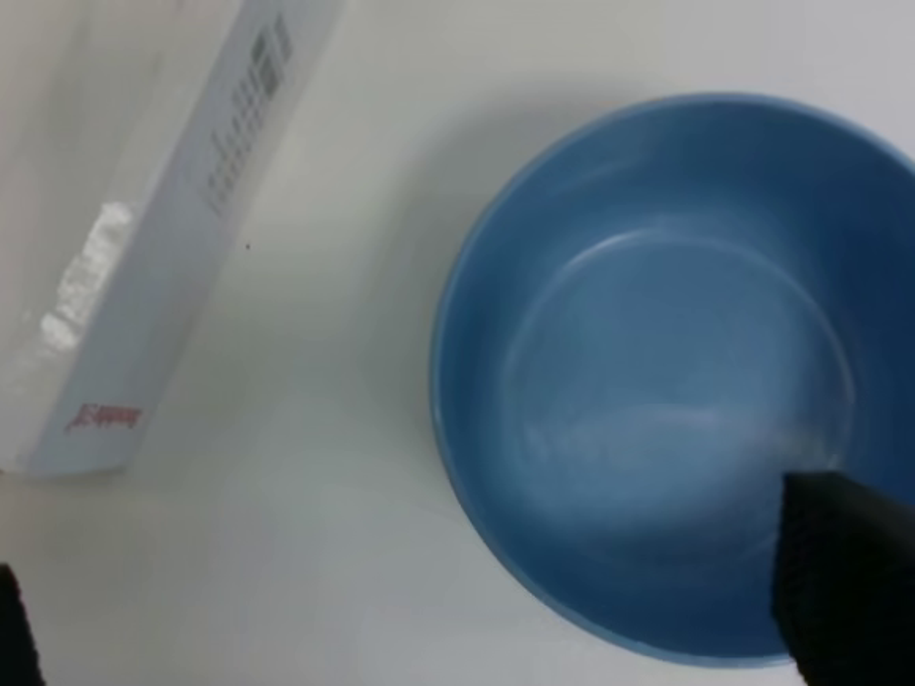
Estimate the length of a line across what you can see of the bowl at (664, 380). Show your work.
Real size ≈ 12.1 cm
Opposite edges: (672, 98), (672, 661)
Size in pixels = 661 − 98 = 563 px
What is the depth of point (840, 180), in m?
0.229
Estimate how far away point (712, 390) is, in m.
0.251
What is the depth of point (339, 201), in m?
0.271
